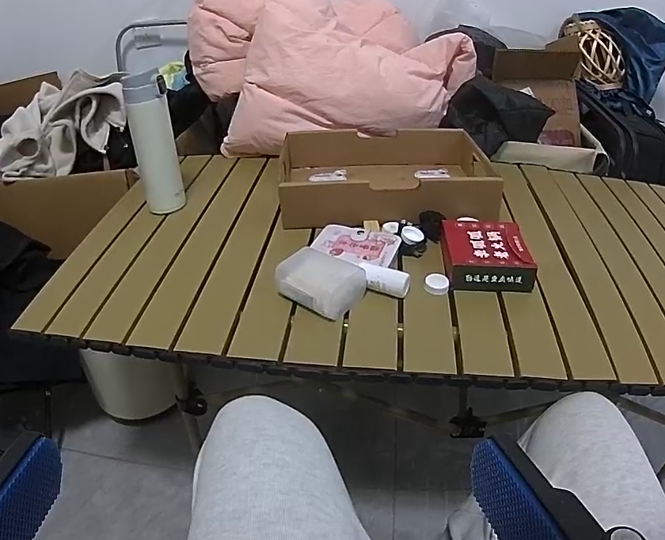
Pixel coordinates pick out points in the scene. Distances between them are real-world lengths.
Please estimate how far pixel (201,41) lies from pixel (207,98).

162 mm

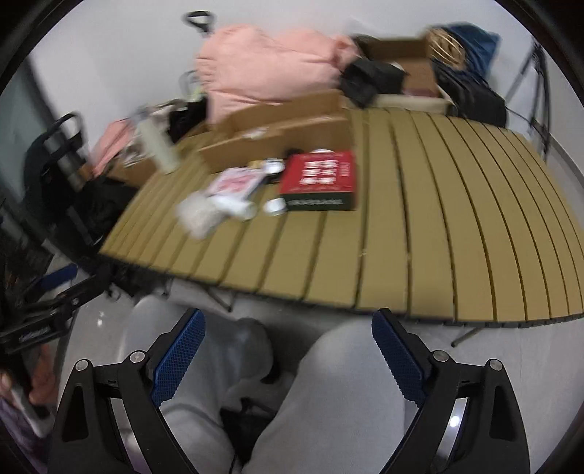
Please estimate how far pixel (334,108) lies from pixel (348,142).

198 mm

